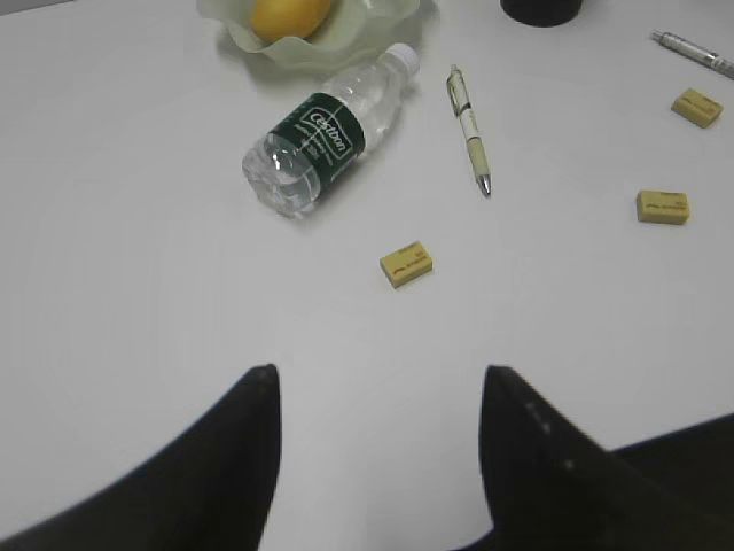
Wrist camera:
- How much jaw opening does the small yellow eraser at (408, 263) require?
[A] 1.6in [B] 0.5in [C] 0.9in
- C
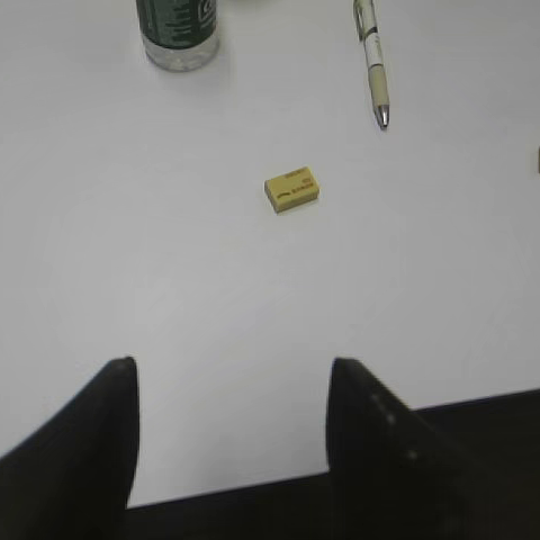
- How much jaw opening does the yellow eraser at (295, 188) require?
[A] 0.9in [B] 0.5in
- A
